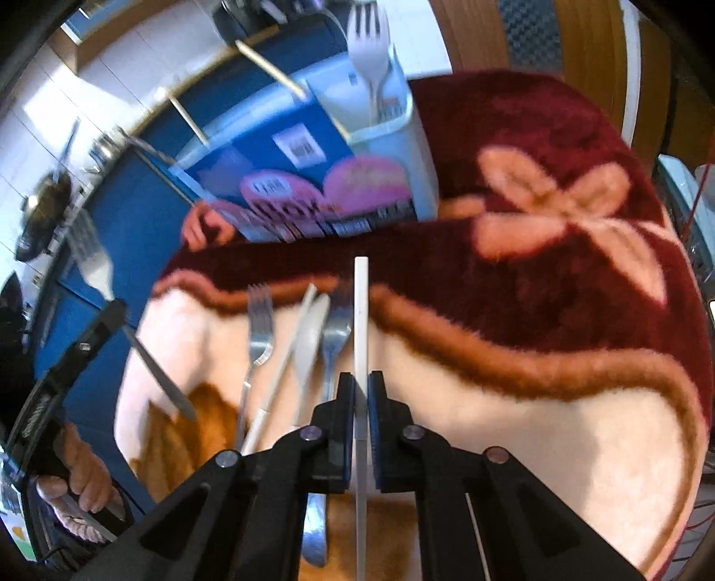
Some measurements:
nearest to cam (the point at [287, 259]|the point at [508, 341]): the point at [508, 341]
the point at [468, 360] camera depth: 12.9 centimetres
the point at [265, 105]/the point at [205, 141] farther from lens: the point at [205, 141]
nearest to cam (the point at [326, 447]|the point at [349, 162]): the point at [326, 447]
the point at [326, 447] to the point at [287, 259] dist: 16.7 centimetres
